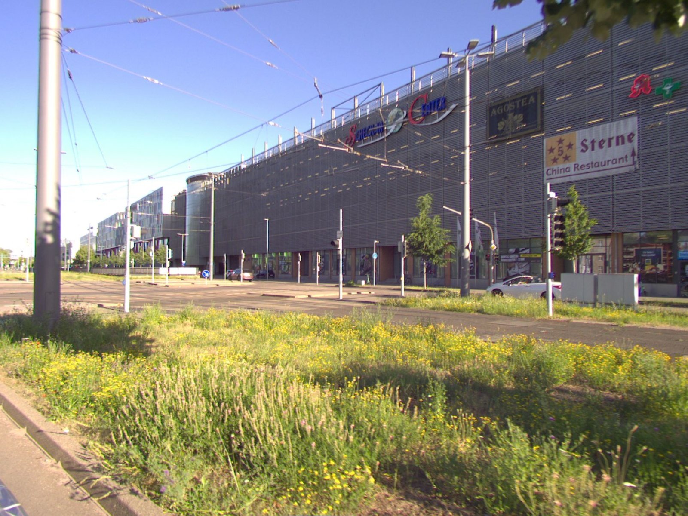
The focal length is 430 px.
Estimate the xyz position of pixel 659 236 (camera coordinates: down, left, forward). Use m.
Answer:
(-1.55, -22.94, 32.83)

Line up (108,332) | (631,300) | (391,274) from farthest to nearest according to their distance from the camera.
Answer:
(391,274) → (631,300) → (108,332)

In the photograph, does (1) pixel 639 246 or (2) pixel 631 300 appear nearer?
(2) pixel 631 300

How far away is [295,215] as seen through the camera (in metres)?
70.9

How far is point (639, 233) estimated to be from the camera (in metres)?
33.7

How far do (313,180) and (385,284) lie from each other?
2128 centimetres

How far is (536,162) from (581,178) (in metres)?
4.52

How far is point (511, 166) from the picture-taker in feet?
136

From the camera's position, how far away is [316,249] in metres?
66.7

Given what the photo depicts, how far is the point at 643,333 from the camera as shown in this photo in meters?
12.3

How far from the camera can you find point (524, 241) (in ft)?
134

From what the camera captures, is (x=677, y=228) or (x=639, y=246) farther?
(x=639, y=246)

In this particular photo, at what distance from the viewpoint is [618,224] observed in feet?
112

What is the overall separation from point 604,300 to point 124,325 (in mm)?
16062

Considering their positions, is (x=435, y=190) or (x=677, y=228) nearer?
(x=677, y=228)

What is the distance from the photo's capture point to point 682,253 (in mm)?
31611

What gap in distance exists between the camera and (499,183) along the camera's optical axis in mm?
42271

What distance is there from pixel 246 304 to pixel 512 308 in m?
11.6

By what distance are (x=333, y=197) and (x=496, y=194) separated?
84.9 ft

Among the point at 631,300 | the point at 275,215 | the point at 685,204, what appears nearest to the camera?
the point at 631,300

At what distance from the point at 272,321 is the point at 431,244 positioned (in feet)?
93.2

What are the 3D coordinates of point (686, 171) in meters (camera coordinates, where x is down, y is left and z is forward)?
(-5.86, -23.64, 31.36)

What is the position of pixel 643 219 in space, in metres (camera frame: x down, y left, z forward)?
(-2.73, -21.79, 32.89)
